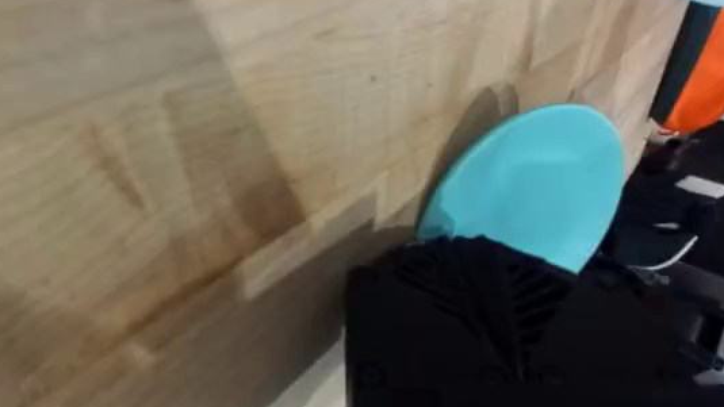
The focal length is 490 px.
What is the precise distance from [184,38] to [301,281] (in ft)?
0.259

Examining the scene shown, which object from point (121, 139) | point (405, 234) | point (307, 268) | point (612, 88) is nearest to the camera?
point (121, 139)

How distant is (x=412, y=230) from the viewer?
18.9 centimetres

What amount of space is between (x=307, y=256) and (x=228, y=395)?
0.144ft

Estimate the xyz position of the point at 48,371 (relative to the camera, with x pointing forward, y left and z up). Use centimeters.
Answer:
(8.6, 5.7, -3.0)

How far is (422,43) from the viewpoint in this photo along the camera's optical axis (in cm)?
15.5

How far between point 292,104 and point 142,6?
0.043 meters

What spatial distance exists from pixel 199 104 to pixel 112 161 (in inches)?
0.78

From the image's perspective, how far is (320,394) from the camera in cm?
17.9

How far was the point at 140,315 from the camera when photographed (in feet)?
0.324

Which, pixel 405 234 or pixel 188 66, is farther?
pixel 405 234

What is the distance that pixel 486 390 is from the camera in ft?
0.368

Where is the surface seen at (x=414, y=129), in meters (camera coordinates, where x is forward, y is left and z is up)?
(0.169, -0.018, 0.025)

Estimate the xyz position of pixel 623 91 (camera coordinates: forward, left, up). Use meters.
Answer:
(0.500, -0.255, 0.110)

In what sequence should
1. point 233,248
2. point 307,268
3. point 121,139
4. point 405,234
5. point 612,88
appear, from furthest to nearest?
point 612,88
point 405,234
point 307,268
point 233,248
point 121,139

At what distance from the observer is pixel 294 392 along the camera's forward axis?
0.537 feet

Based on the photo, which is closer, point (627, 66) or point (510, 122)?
point (510, 122)

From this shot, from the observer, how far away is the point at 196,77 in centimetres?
9.1

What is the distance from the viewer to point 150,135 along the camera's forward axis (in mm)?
87

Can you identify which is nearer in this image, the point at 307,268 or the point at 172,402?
the point at 172,402

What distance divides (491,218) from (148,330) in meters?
0.143

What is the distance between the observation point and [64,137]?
0.075 m

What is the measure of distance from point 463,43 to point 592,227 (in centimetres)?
10.4
